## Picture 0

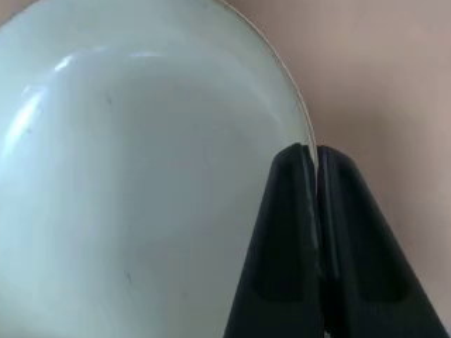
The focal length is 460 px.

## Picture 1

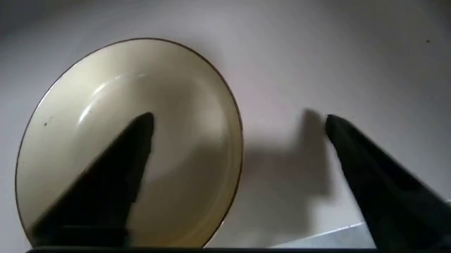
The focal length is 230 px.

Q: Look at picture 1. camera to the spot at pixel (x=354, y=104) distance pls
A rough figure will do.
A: Approximately 15 cm
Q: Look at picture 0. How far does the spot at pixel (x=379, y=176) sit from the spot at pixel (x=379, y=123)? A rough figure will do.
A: Approximately 2 cm
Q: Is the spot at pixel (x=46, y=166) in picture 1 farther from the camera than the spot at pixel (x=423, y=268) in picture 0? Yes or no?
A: Yes
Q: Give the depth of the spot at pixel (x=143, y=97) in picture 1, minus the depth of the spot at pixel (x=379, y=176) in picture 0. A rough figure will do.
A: 3 cm
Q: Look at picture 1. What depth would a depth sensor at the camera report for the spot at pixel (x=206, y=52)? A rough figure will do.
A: Approximately 18 cm
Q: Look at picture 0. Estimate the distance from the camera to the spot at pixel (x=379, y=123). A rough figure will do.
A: Approximately 16 cm
